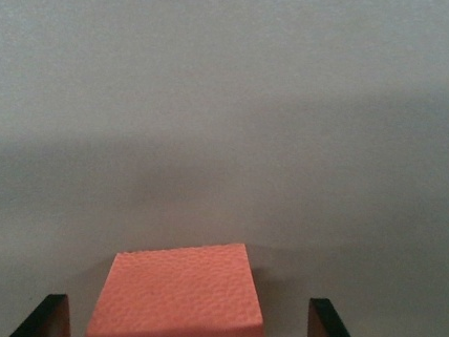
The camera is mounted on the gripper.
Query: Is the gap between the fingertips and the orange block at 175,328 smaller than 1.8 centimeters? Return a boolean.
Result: false
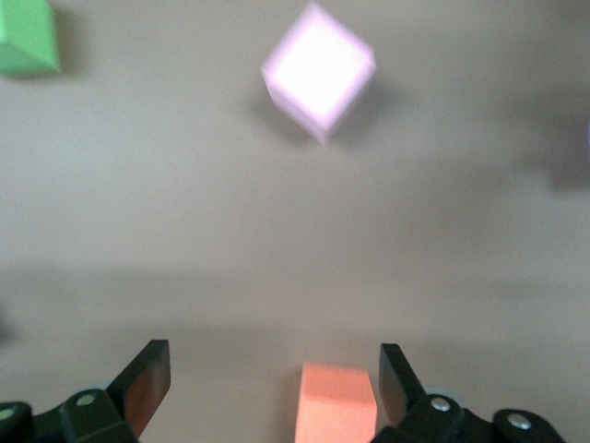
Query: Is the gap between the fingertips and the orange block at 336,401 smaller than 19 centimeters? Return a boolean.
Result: true
